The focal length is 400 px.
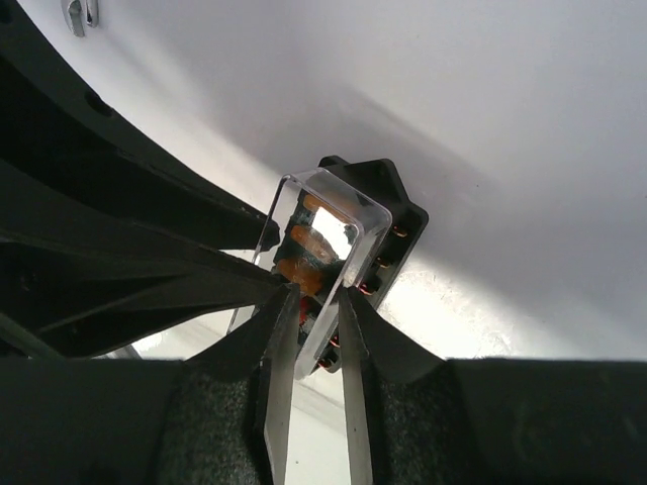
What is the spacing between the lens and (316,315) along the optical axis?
0.160 meters

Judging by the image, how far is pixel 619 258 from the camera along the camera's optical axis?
12.8 centimetres

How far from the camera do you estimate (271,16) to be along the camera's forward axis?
0.592 feet

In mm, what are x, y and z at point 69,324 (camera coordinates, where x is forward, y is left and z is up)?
(134, 88, -27)

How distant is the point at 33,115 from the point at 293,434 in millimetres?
206

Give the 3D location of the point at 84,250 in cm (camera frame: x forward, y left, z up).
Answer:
(10.4, 6.4, -0.1)

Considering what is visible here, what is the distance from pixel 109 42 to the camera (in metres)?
0.251

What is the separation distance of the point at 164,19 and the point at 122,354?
0.857ft

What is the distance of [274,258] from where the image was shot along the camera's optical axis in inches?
6.41

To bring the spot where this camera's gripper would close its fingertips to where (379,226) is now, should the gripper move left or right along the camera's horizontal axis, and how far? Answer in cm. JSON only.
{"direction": "right", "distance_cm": 2.5}

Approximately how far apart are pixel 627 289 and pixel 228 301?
0.443 feet

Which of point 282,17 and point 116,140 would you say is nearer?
point 116,140

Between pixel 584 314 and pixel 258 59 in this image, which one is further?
pixel 258 59

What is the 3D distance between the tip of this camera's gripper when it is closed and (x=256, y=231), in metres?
0.037

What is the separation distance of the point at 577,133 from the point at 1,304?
7.13 inches

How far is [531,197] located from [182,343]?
9.53 inches

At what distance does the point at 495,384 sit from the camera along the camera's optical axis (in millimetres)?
32

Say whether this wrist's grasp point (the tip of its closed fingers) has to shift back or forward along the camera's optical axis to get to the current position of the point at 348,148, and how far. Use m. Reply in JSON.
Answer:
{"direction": "forward", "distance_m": 0.025}

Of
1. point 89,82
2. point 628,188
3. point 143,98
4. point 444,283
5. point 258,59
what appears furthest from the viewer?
point 89,82

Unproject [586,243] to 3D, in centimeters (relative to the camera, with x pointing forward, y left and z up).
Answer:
(13.2, -8.7, 0.1)

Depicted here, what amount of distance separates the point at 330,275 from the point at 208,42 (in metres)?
0.143

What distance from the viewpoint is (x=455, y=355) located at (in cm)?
16.8

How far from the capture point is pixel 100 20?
0.251 m

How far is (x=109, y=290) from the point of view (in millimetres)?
127

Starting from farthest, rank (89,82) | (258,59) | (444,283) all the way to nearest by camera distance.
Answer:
1. (89,82)
2. (258,59)
3. (444,283)

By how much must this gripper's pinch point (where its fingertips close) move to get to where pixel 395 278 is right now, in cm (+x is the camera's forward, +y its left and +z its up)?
(2.5, -3.6, 0.3)
